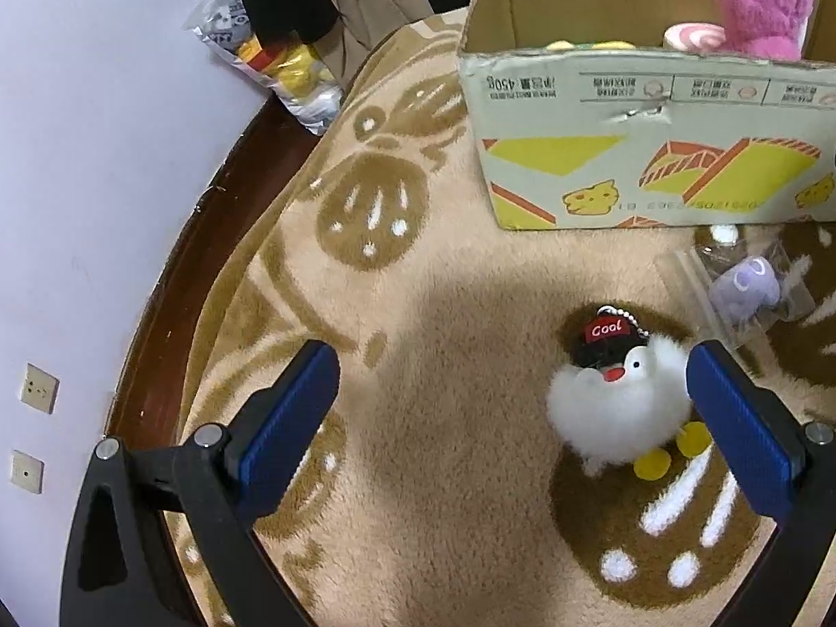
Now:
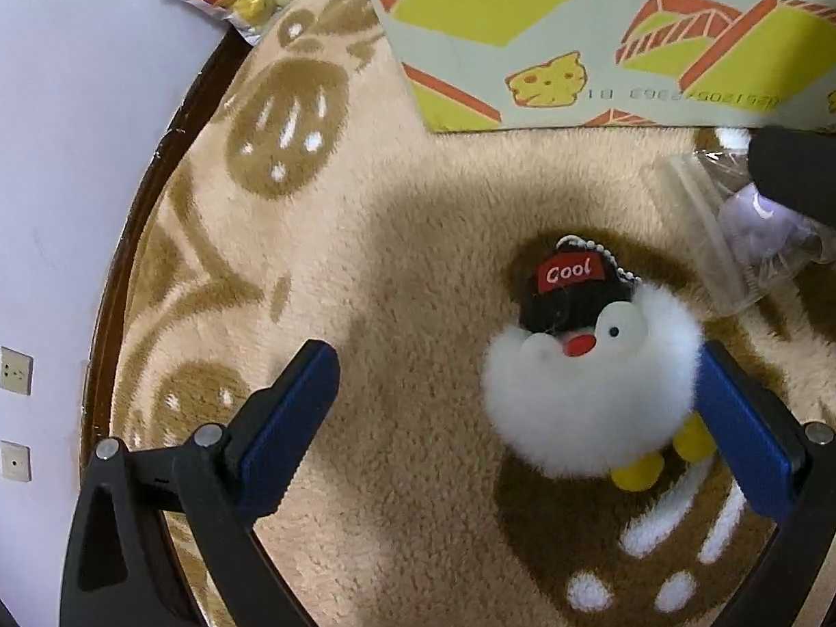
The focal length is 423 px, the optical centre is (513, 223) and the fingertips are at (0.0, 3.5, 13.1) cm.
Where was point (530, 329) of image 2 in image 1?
[581, 366]
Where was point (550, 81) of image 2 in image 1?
[593, 198]
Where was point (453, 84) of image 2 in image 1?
[525, 198]
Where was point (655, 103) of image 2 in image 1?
[665, 211]
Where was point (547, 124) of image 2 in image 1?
[588, 226]
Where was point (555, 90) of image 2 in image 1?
[596, 204]
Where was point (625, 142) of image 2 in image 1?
[644, 239]
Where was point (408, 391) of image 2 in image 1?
[486, 416]
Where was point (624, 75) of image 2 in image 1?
[644, 194]
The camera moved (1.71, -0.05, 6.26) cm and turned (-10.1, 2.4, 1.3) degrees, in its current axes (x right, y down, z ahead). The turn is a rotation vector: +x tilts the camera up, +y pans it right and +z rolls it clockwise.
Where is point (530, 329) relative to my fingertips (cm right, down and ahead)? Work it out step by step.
Match in image 1: (581, 366)
Lens distortion: too large to triangulate
Depth by eye ≈ 11.2 cm
Right of the camera = (x − centre x) × depth ÷ focal length = (530 − 513) × 11.2 ÷ 423 = 0.5 cm
Down from the camera = (y − centre y) × depth ÷ focal length = (329 − 223) × 11.2 ÷ 423 = 2.8 cm
From the fingertips = (right, down, depth) − fingertips = (0.5, 2.8, 11.2) − (0.0, 3.5, 13.1) = (0.5, -0.7, -1.9) cm
Is that point where the fingertips would close? maybe
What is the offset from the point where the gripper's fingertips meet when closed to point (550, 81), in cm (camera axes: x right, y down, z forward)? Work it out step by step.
Match in image 1: (593, 198)
Lens distortion: too large to triangulate
Depth by eye ≈ 13.7 cm
Right of the camera ≈ 1.3 cm
Down from the camera ≈ -4.8 cm
From the fingertips = (right, down, depth) − fingertips = (1.3, -4.8, 13.7) − (0.0, 3.5, 13.1) = (1.3, -8.3, 0.6) cm
Is that point where the fingertips would close? no
